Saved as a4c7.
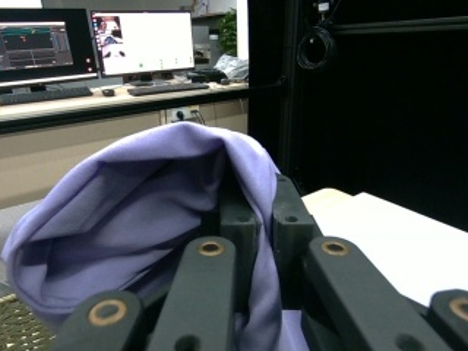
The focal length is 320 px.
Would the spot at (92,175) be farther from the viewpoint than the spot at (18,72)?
No
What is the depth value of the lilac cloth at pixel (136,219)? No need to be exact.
Maybe 0.1m.
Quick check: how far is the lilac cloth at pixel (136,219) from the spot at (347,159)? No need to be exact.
The distance is about 1.5m.
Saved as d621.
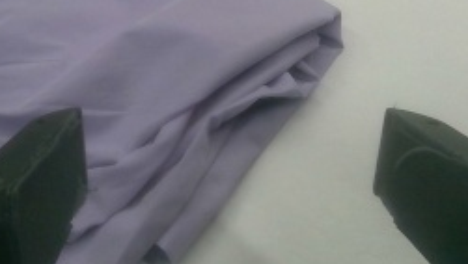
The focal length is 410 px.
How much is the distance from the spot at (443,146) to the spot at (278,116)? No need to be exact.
It's about 0.1m.
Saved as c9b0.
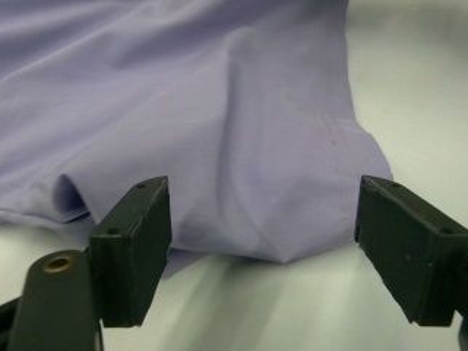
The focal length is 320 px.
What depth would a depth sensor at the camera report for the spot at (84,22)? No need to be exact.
About 0.2m.
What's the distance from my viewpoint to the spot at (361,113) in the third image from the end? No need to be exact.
Approximately 1.3m.
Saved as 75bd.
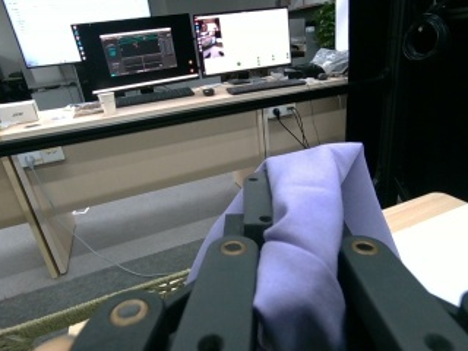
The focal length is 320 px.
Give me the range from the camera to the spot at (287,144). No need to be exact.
The spot at (287,144) sits about 1.8m away.
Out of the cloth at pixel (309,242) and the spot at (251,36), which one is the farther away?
That's the spot at (251,36).
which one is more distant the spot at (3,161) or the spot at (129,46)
The spot at (129,46) is the more distant one.
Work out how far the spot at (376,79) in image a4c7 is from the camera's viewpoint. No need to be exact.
The camera is 1.2m from the spot at (376,79) in image a4c7.
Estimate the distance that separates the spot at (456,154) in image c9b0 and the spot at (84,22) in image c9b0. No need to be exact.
It comes to 0.3m.
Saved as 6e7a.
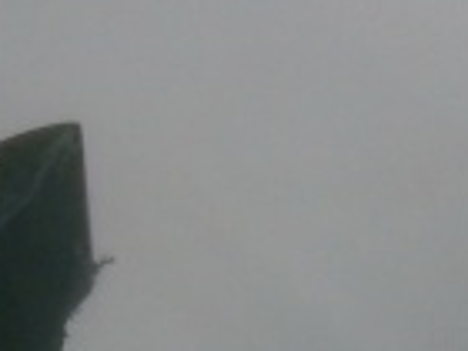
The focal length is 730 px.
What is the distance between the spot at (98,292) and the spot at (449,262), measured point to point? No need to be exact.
Close to 0.1m.
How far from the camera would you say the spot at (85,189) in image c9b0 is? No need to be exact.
The depth is 0.1m.
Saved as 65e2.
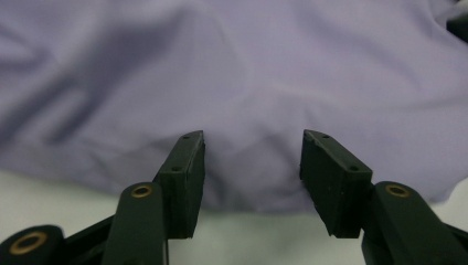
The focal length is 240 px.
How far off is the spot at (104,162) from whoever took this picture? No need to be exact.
Looks like 0.1m.
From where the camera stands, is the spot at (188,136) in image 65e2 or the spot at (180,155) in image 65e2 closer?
The spot at (180,155) in image 65e2 is closer.
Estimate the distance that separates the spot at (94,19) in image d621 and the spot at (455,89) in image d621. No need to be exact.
Best guess: 0.2m.
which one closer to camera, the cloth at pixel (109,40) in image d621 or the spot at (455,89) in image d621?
Going with the cloth at pixel (109,40) in image d621.
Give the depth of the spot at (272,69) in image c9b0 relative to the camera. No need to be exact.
Roughly 0.2m from the viewpoint.
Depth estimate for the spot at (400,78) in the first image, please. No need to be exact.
I'd estimate 1.2m.
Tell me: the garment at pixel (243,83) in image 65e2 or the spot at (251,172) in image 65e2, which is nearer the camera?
The spot at (251,172) in image 65e2 sits closer.
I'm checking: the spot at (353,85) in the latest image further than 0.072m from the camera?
Yes
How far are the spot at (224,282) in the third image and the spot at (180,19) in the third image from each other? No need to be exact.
Around 0.2m, point to point.
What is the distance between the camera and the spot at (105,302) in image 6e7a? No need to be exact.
Roughly 0.2m from the viewpoint.
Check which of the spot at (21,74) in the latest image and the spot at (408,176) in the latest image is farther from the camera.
The spot at (408,176) in the latest image is further.
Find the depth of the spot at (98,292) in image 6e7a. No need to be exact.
0.2m from the camera.
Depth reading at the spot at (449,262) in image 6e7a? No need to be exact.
Depth: 0.2m.
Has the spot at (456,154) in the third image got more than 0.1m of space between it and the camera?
Yes
